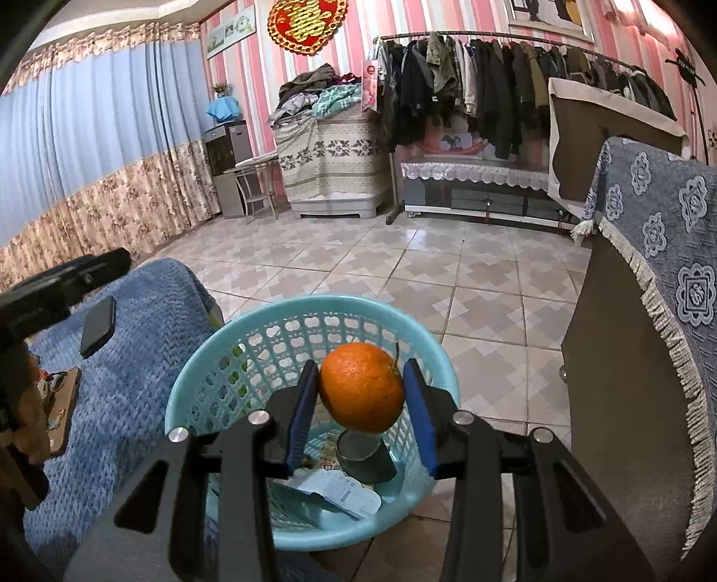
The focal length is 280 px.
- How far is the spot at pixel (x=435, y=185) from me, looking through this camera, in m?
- 1.72 metres
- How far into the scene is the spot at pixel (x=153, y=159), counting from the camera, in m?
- 1.89 metres
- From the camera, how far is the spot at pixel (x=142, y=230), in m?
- 2.02 metres
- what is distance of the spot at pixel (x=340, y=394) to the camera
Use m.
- 0.11 metres
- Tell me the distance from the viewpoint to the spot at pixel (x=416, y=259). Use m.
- 1.38 metres
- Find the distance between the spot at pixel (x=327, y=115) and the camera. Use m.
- 1.56 metres
